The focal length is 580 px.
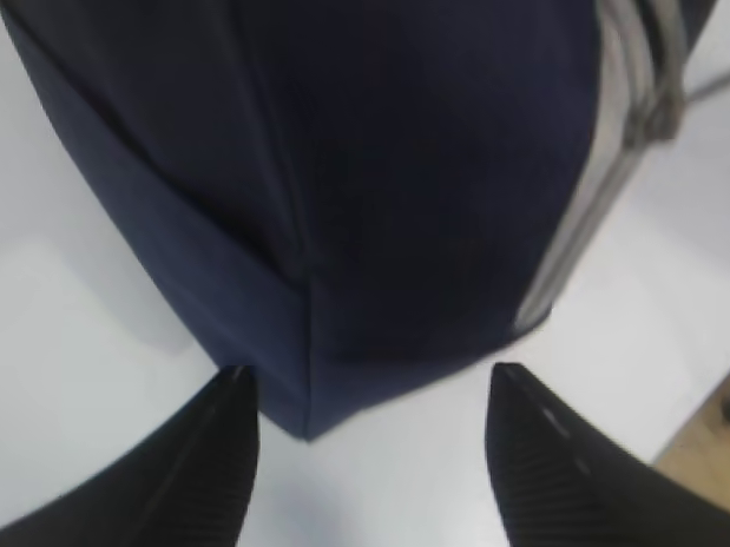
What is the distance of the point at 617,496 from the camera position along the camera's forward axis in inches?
2.89

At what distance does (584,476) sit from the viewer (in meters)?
0.08

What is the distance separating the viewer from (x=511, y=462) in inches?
4.15

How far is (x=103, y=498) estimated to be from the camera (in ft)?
0.24

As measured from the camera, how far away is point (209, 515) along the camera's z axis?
3.50 inches

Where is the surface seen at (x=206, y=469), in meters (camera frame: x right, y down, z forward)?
(-0.023, 0.029, 0.088)

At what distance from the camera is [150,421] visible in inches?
7.53

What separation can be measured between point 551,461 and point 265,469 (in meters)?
0.16

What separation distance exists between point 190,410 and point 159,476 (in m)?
0.02

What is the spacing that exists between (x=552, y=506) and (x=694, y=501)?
20 mm

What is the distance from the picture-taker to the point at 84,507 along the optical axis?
0.07 meters

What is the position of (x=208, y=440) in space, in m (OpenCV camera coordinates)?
(-0.024, 0.025, 0.089)

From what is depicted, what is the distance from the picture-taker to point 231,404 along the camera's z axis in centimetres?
10.0
